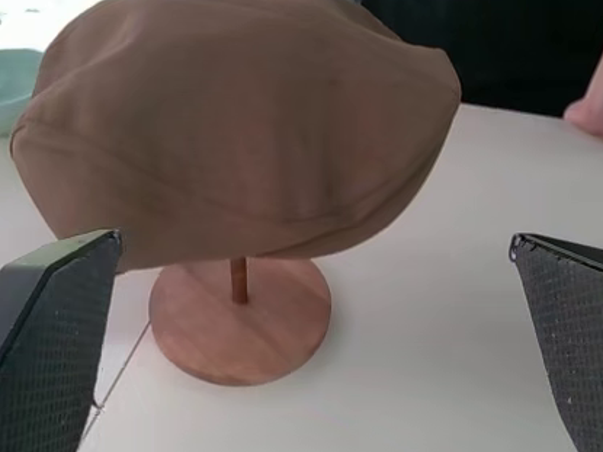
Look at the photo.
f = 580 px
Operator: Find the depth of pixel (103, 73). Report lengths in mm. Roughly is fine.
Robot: 246
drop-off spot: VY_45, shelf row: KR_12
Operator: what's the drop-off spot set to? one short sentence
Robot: the drop-off spot is VY_45.
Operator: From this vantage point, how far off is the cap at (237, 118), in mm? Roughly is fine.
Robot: 252
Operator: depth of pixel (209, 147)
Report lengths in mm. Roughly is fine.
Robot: 253
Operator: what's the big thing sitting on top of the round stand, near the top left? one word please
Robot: hat
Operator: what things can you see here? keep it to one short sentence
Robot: there's a brown cap on a round wooden stand, a white table, two dark gripper fingers and a pale green item at the left edge.
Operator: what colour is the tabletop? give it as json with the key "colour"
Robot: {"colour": "white"}
